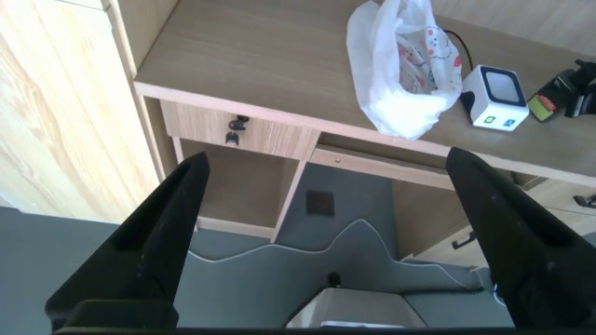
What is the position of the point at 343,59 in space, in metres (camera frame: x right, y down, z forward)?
(0.091, -0.230, 0.610)

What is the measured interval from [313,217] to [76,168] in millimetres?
749

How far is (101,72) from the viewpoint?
1.544 ft

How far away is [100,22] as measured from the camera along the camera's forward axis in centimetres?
40.3

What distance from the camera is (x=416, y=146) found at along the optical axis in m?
0.547

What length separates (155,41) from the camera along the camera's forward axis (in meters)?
0.530

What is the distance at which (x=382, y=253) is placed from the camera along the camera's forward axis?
3.708 feet

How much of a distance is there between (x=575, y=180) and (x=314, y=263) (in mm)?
741

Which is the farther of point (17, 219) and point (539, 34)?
point (17, 219)

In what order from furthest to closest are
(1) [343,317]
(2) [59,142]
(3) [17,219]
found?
(3) [17,219] > (1) [343,317] > (2) [59,142]

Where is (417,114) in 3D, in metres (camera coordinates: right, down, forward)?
(0.184, -0.091, 0.468)

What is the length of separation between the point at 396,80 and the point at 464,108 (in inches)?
9.59

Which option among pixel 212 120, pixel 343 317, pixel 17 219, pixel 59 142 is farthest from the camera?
pixel 17 219

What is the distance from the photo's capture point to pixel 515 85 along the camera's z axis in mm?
591

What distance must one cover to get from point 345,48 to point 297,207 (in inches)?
26.43

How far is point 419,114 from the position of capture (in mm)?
468

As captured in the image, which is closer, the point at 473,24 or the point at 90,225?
the point at 473,24

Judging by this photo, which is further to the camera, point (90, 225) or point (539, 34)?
point (90, 225)

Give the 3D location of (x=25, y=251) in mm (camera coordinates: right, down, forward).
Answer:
(-835, 238, 936)

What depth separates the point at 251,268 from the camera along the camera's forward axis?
3.360ft

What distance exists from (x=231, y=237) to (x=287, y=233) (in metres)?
0.198

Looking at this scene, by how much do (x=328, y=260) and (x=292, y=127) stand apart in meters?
0.669

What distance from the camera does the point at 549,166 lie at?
0.579 metres
